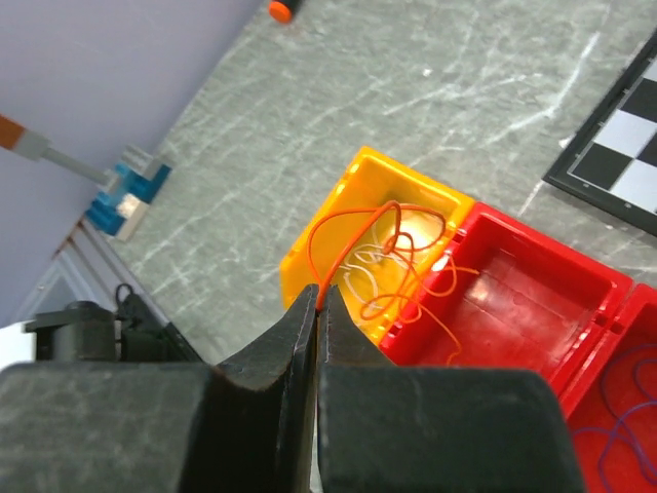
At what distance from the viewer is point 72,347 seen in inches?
14.93

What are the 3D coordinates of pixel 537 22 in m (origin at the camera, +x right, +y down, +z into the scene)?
(0.218, -0.241, 0.432)

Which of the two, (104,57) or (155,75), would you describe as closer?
(104,57)

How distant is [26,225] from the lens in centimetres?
60.3

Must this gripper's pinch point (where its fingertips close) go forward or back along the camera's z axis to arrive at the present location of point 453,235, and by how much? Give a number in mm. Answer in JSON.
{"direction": "forward", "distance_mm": 174}

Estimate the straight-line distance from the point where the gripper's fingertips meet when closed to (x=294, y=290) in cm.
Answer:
26.0

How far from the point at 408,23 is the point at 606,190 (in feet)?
1.036

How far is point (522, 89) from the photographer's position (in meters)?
0.417

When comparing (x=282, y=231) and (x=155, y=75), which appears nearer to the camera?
(x=282, y=231)

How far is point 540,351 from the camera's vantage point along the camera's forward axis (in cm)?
34.3

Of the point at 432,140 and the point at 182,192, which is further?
the point at 182,192

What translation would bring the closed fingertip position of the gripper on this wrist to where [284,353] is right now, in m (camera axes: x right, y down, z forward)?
(-0.005, 0.004, -0.065)

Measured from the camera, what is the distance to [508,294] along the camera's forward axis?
36.6 centimetres

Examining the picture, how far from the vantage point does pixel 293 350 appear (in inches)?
3.40

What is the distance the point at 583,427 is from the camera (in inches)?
12.42

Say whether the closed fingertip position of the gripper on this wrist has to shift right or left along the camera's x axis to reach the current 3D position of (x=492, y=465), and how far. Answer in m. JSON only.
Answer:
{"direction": "right", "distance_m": 0.017}

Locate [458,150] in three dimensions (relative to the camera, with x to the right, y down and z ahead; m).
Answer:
(0.129, -0.100, 0.427)

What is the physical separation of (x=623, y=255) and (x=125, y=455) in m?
0.405

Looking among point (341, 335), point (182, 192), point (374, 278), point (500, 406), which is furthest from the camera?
point (182, 192)

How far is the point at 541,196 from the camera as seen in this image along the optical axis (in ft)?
1.247

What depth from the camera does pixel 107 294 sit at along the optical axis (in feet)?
1.912

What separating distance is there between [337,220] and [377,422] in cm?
37.0

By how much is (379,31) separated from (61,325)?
49.5 cm

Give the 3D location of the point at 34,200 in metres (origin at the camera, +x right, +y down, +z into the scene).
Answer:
(-0.448, -0.065, 0.591)

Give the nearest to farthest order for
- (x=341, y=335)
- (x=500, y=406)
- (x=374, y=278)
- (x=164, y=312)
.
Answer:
(x=500, y=406) → (x=341, y=335) → (x=374, y=278) → (x=164, y=312)

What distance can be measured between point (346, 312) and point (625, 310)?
9.48 inches

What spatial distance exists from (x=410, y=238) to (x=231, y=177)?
0.274m
